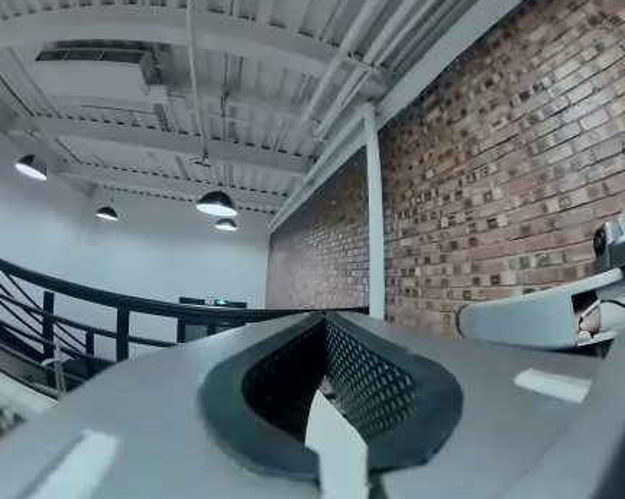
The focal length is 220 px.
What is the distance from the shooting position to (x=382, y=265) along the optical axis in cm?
133.1

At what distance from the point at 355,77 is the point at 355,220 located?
120.5 centimetres

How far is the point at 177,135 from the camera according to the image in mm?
2605

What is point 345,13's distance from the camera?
104.2 centimetres

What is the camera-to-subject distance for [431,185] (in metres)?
1.11

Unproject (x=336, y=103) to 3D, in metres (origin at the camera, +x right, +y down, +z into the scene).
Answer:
(0.193, -1.223, 1.575)

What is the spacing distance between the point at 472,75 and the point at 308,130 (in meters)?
2.06

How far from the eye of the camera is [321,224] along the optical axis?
2733mm

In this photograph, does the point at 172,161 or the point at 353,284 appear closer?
the point at 353,284

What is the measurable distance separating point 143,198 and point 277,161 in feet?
14.14

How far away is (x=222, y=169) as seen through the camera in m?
3.86

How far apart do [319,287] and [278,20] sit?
270.5 centimetres

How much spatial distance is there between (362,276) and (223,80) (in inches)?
92.11

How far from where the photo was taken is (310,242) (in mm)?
3119

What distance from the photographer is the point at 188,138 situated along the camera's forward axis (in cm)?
266.5

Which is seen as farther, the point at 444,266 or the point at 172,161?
the point at 172,161

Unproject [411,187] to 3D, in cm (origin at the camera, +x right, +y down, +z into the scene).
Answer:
(63.3, -38.3, 127.3)

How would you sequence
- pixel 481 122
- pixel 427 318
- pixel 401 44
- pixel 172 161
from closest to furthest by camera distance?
pixel 481 122 → pixel 427 318 → pixel 401 44 → pixel 172 161

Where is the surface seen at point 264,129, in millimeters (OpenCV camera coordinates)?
(-669, -1577, 2605)

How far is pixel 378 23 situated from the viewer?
108.6cm

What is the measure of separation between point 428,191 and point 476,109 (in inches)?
20.50

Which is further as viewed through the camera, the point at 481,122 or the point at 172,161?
the point at 172,161

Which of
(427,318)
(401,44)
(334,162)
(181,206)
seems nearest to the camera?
(427,318)
